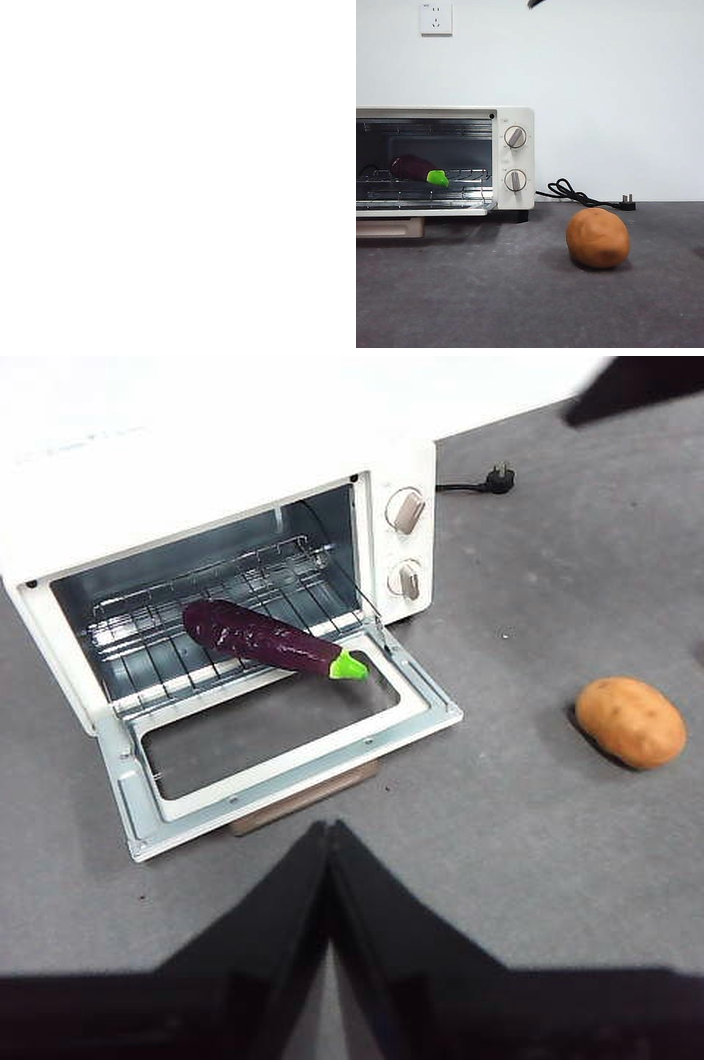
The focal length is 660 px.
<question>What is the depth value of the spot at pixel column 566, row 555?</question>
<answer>780 mm from the camera.</answer>
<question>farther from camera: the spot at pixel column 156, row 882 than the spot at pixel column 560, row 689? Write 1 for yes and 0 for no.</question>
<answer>0</answer>
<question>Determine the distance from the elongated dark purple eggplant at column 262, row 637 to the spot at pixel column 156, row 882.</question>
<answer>It comes to 218 mm.</answer>
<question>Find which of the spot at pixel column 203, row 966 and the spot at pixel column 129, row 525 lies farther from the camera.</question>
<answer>The spot at pixel column 129, row 525 sits farther back.</answer>
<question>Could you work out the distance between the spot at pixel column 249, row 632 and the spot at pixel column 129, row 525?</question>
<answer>The distance is about 127 mm.</answer>
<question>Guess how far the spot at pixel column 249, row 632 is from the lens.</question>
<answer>566 mm or so.</answer>
